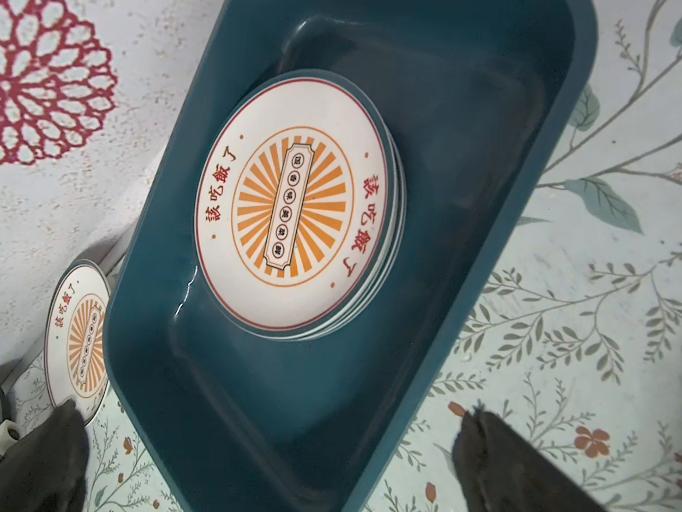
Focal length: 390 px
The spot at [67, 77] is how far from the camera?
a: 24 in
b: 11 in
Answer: b
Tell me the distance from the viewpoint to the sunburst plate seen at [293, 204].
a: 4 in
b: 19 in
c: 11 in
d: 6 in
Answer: c
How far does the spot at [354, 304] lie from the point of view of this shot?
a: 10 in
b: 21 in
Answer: a
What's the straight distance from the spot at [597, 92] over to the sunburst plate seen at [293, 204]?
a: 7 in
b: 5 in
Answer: a
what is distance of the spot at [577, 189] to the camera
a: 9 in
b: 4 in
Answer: a
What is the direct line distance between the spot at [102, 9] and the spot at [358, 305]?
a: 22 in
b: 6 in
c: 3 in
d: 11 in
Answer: d
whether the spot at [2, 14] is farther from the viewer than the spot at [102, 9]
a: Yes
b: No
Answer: b
